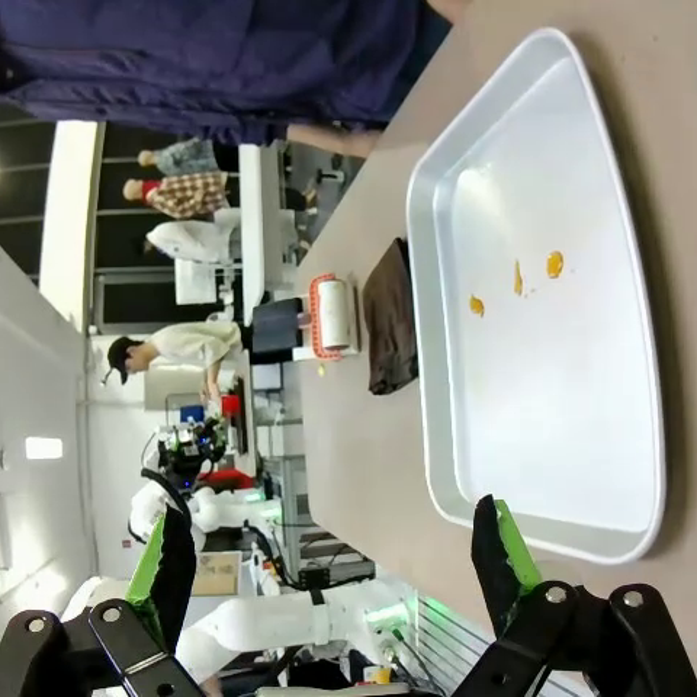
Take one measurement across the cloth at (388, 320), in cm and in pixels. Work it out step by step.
True size ≈ 17.9 cm
Edges: (383, 256), (395, 390)
Size in the image = √((395 − 383)² + (390 − 256)²) = 135 px
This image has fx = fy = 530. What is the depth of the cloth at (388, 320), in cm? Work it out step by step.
Distance from the camera = focal length × true size / size in the image = 530 × 17.9 / 135 = 70.3 cm
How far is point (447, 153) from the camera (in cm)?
47.2
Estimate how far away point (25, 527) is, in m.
3.45
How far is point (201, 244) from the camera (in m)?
4.64
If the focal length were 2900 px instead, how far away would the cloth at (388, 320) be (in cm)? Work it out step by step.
Distance from the camera = focal length × true size / size in the image = 2900 × 17.9 / 135 = 384.5 cm
